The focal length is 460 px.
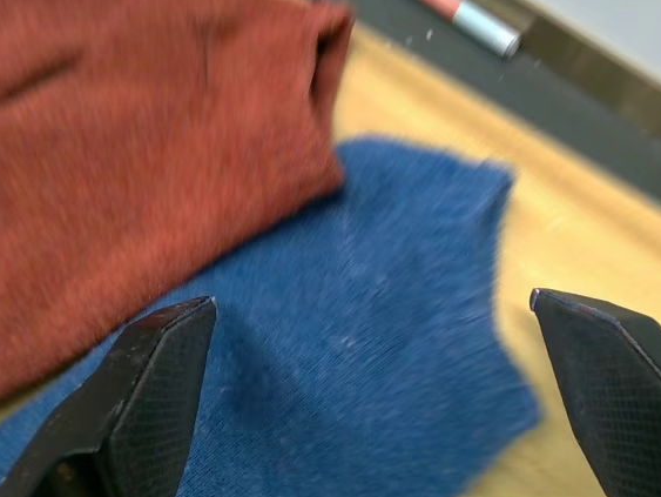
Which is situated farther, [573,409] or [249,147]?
[249,147]

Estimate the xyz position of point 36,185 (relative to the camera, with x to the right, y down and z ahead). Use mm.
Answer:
(-83, -18, 130)

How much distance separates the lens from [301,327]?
0.114 meters

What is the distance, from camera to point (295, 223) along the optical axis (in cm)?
13.0

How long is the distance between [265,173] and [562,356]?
0.286 feet

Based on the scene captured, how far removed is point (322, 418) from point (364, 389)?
1.2 cm

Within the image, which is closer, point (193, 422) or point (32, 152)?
point (193, 422)

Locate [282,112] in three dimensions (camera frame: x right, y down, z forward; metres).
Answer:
(-0.015, -0.042, 0.141)

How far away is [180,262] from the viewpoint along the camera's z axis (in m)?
0.120

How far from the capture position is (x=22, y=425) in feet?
0.342

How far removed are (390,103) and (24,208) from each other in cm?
12.0

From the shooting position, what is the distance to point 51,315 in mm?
113

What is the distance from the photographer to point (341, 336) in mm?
113

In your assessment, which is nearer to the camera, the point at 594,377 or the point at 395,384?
the point at 594,377

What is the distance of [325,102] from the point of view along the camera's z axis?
0.155m

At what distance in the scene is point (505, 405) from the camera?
0.109 metres

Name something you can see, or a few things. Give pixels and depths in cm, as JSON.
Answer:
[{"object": "blue sock", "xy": [349, 380], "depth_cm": 10.9}]
